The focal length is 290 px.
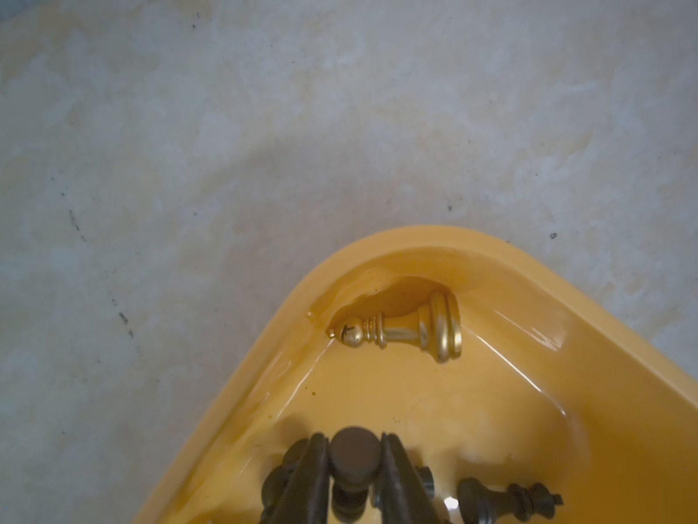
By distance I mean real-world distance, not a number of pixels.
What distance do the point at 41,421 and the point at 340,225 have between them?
0.171 metres

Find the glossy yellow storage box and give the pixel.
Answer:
(429, 236)

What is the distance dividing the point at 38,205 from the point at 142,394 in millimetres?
102

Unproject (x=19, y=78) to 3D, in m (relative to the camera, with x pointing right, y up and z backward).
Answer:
(-0.165, 0.086, -0.146)

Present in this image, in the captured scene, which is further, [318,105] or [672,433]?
[318,105]

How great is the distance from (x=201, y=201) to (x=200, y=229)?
0.013 m

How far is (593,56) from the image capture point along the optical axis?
151 millimetres

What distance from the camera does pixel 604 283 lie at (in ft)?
0.474

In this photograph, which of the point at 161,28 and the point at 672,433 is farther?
the point at 161,28

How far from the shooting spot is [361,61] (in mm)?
149

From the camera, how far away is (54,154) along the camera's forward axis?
144mm

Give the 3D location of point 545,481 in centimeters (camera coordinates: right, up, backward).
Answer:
(9.2, -9.6, -13.5)

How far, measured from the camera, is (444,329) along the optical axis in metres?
0.117

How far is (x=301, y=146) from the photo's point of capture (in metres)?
0.146

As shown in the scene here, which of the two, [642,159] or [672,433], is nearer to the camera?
[672,433]

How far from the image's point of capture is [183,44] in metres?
0.148

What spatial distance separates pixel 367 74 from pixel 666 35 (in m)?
0.149

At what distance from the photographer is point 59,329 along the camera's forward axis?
0.139 m
